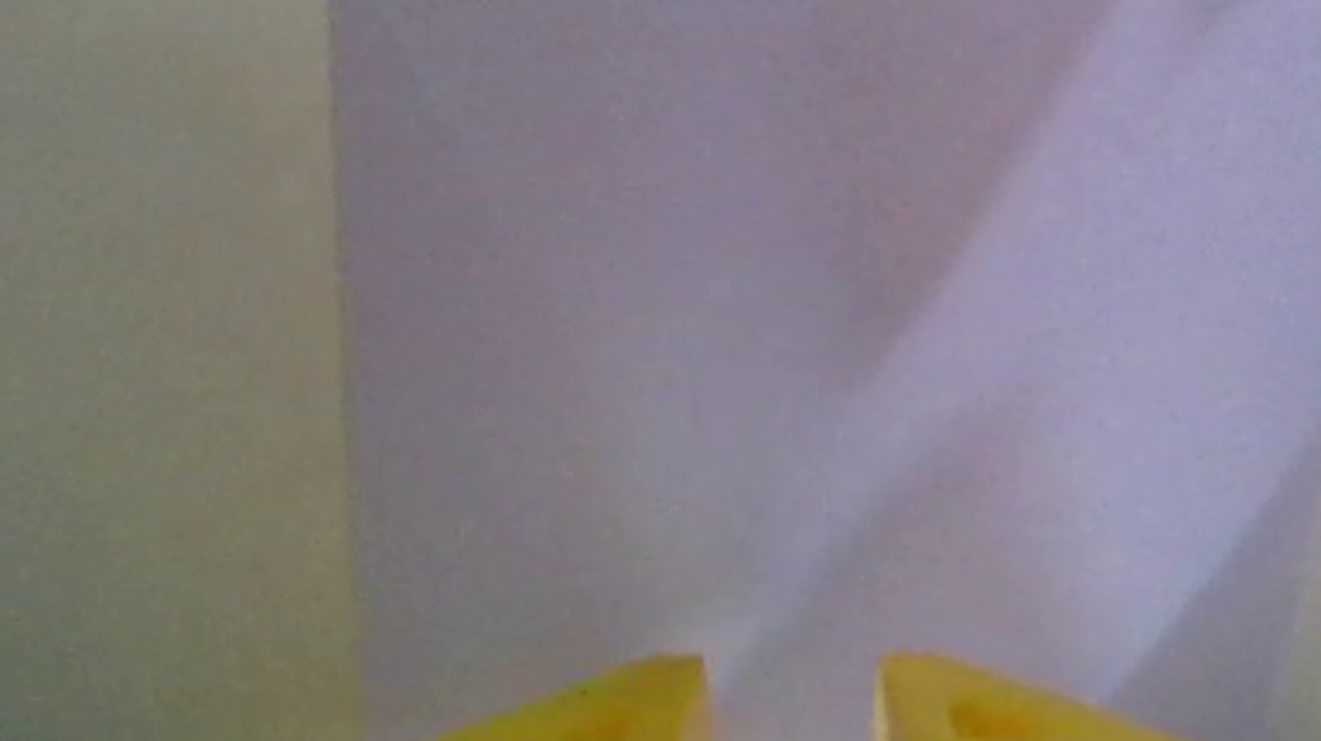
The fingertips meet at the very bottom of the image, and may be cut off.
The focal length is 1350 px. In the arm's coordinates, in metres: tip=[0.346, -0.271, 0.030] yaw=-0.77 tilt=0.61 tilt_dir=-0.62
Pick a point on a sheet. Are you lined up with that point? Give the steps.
Sheet: pixel (868, 230)
Spot straight below the gripper: (711, 647)
Offset right in the picture ~ 0.015 m
Offset up in the picture ~ 0.031 m
Picture right, in the arm's axes = (cos(yaw), sin(yaw)) = (cos(-0.77), sin(-0.77)) = (0.718, -0.696)
Picture up, in the arm's axes = (-sin(yaw), cos(yaw)) = (0.696, 0.718)
Move = offset right * picture right + offset up * picture up = 0.015 * (0.718, -0.696) + 0.031 * (0.696, 0.718) = (0.032, 0.012) m
Target = tip + move = (0.346, -0.271) + (0.032, 0.012) = (0.378, -0.259) m
Distance to move = sqrt(0.032**2 + 0.012**2) = 0.034 m
Lined up (within 0.02 m)? 0.034 >= 0.02, so no
